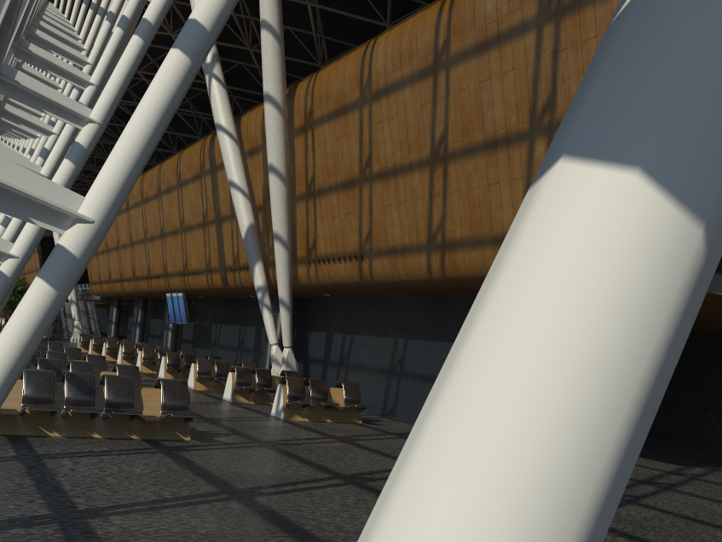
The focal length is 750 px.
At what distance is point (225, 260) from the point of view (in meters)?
24.8

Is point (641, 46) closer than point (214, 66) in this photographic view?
Yes

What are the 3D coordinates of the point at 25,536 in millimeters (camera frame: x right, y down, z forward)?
(-2480, 1955, 5362)

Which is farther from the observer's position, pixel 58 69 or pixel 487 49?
pixel 487 49

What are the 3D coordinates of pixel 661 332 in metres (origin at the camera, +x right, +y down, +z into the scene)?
(0.18, 0.04, 0.45)

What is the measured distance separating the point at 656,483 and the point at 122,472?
830cm

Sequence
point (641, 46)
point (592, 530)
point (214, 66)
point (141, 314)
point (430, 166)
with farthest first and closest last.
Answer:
point (141, 314) > point (214, 66) > point (430, 166) > point (641, 46) > point (592, 530)

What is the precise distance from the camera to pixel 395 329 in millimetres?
19095

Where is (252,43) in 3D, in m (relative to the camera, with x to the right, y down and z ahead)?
(-6.05, -12.56, 43.31)

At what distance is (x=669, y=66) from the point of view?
497 mm

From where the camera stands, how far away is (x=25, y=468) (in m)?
7.78

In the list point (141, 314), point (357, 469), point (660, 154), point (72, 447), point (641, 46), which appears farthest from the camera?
point (141, 314)

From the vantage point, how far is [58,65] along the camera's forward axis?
797 cm

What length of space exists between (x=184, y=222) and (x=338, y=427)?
15.2m

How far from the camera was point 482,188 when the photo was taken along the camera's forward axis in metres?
13.4

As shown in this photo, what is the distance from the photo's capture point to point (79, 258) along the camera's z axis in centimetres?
286

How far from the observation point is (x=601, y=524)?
44 cm

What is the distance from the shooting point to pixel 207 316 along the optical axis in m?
31.8

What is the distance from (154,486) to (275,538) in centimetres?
204

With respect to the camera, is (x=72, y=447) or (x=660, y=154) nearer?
(x=660, y=154)

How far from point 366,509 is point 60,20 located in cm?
1546

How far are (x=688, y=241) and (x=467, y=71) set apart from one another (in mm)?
13525

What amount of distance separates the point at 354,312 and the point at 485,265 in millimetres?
7958
